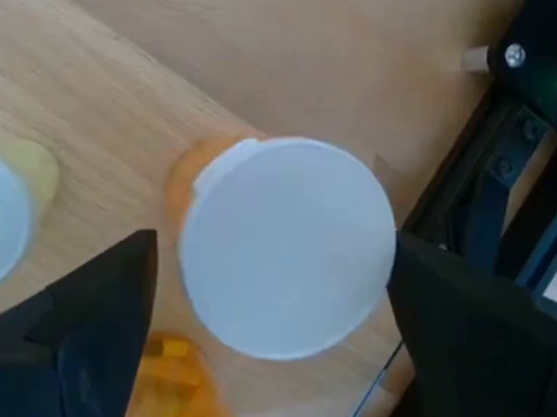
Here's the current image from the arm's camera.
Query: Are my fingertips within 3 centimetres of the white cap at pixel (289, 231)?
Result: yes
